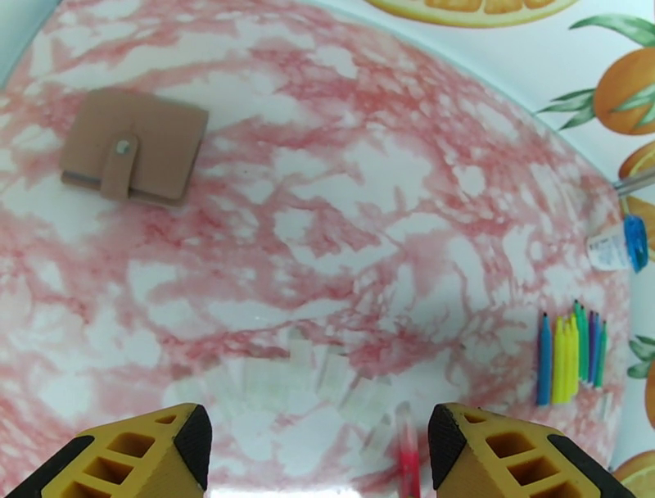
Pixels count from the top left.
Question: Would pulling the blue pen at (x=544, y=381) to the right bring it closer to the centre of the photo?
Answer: no

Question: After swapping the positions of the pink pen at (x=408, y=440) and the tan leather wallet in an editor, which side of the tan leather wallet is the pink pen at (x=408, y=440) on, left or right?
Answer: left

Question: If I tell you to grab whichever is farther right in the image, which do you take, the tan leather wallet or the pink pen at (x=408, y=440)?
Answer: the pink pen

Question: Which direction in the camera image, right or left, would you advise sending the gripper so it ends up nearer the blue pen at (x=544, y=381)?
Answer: right

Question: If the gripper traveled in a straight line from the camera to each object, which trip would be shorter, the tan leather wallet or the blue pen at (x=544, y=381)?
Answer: the tan leather wallet

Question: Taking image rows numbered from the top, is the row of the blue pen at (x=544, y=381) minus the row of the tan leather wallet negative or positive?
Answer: positive

